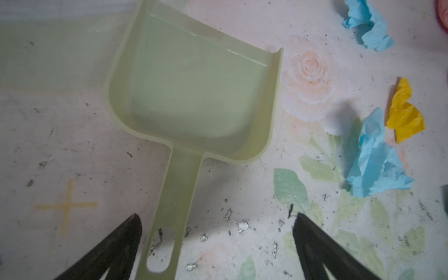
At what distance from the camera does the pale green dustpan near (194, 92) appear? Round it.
About 14 cm.
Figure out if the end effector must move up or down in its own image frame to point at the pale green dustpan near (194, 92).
Up, in the image.
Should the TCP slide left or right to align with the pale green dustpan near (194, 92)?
Left, that's it.
